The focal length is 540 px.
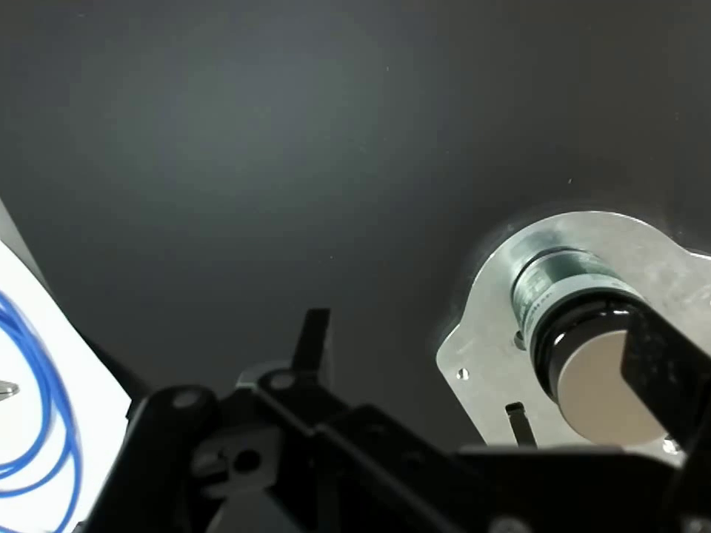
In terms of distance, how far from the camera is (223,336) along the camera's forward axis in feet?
1.30

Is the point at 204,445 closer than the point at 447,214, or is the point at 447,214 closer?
the point at 204,445

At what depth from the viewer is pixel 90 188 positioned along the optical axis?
0.38m

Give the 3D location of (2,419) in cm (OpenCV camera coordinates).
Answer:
(-28.8, 12.5, 45.9)

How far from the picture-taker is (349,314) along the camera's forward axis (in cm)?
37.6

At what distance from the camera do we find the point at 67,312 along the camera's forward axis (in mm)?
414

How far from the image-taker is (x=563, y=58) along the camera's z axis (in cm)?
30.8

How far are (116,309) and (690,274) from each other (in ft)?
1.26

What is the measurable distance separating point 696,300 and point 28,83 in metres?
0.44

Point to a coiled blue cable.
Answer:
[55,393]

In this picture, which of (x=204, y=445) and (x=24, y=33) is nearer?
(x=204, y=445)

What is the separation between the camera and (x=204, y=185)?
1.198 ft

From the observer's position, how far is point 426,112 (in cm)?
32.9

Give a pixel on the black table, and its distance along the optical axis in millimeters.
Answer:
[259,149], 352 millimeters

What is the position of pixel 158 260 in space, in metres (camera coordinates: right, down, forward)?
(-0.138, -0.004, 0.388)

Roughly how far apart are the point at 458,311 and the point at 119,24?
0.28 meters

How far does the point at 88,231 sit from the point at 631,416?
0.36m

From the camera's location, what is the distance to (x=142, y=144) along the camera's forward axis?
0.36 metres
